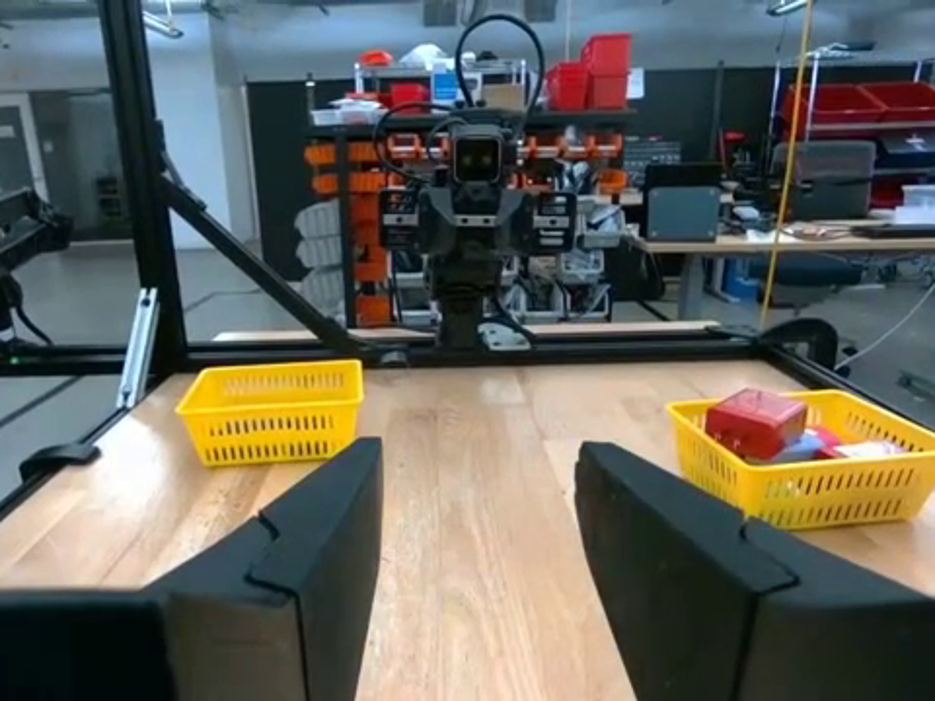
how much further does the gripper need to advance to be level with the red block at (756,421) Answer: approximately 278 mm
For alignment with the red block at (756,421), would you move the gripper left or right? Answer: right
